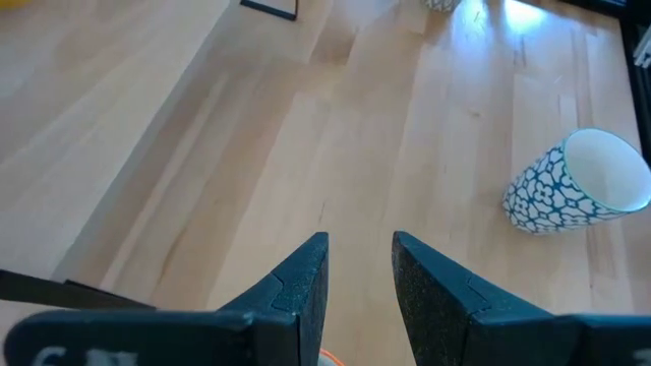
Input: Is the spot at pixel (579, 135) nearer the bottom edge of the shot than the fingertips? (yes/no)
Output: No.
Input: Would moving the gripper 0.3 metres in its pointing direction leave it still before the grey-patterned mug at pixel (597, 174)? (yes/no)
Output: no
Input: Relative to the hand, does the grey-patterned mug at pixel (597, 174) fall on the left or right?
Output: Right, no doubt.
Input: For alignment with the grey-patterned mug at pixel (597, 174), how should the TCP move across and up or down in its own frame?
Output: Move the gripper 0.252 metres to the right and 0.042 metres down.
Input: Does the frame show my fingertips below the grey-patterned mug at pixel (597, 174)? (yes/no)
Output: Yes.
